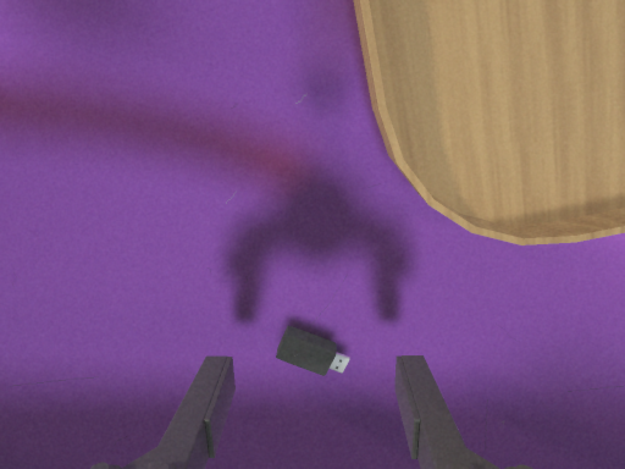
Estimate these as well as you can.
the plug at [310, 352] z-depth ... 16.8 centimetres.
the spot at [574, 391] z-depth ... 18.1 centimetres.
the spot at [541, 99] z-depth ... 14.0 centimetres.
